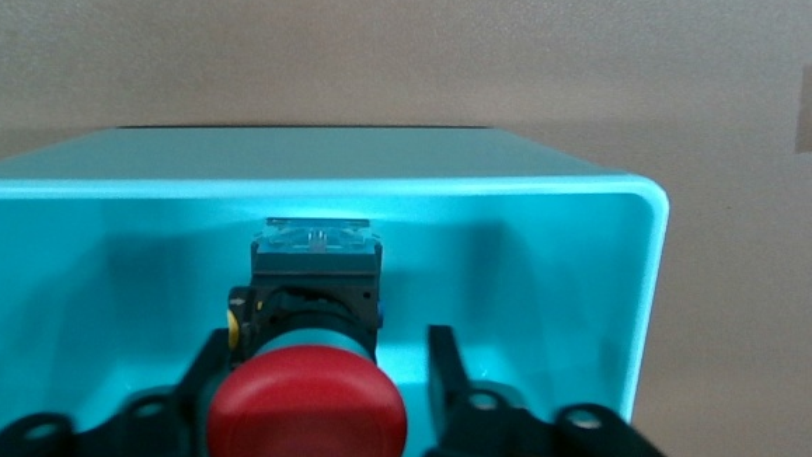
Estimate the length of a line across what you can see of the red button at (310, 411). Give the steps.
Actual span: about 3.7 cm
Edges: (209, 411), (404, 411)
Span in pixels = 404 - 209 = 195 px
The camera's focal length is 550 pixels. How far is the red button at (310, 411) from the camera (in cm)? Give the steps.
Depth = focal length * actual span / span in pixels = 550 * 3.7 / 195 = 10.4 cm
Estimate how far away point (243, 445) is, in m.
0.100
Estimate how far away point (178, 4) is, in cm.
15.7
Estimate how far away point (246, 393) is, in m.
0.100
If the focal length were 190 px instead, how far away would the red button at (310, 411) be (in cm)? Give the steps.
Depth = focal length * actual span / span in pixels = 190 * 3.7 / 195 = 3.6 cm
